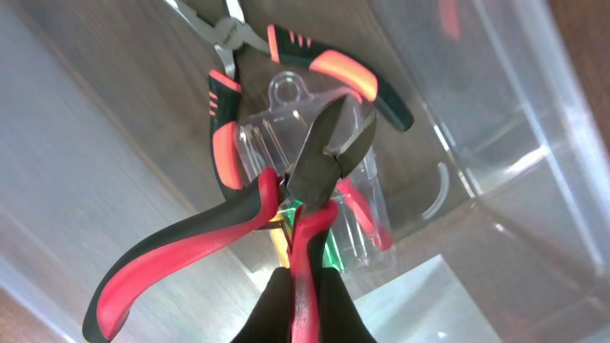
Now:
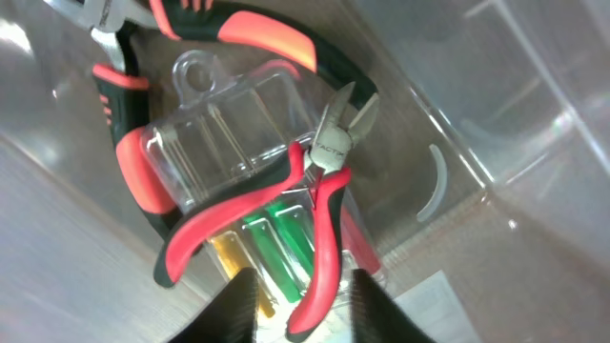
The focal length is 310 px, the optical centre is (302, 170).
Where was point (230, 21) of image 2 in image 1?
[321, 56]
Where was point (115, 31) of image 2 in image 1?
[232, 49]
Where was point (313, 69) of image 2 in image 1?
[373, 98]
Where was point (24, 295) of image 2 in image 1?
[79, 253]
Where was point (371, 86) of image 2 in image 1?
[411, 117]
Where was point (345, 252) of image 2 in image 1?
[372, 234]
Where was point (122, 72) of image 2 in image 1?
[231, 79]
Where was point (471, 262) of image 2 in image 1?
[457, 255]
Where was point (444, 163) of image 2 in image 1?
[447, 177]
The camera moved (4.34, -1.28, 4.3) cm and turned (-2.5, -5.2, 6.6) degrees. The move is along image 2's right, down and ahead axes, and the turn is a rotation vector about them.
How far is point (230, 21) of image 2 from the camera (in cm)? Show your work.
Match in image 1: (321, 56)
Lens distortion: small
With the camera's turn undone = (321, 56) rotated by (2.5, 5.2, -6.6) degrees = (336, 36)
Disparity in x = 336 − 230 = 106 px
Pixels from centre = 336 − 302 = 34 px
Depth = (focal length × move right − pixels from centre × move ahead) ÷ disparity = (310 × 4.34 − 34 × 4.3) ÷ 106 = (1345.4 − 146.2) ÷ 106 = 1199.2 ÷ 106 = 11.3 cm
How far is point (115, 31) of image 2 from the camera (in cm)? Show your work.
Match in image 1: (232, 49)
Lens distortion: small
With the camera's turn undone = (232, 49) rotated by (2.5, 5.2, -6.6) degrees = (246, 43)
Disparity in x = 246 − 115 = 131 px
Pixels from centre = 246 − 302 = -56 px
Depth = (focal length × move right − pixels from centre × move ahead) ÷ disparity = (310 × 4.34 − (-56) × 4.3) ÷ 131 = (1345.4 − (-240.8)) ÷ 131 = 1586.2 ÷ 131 = 12.1 cm
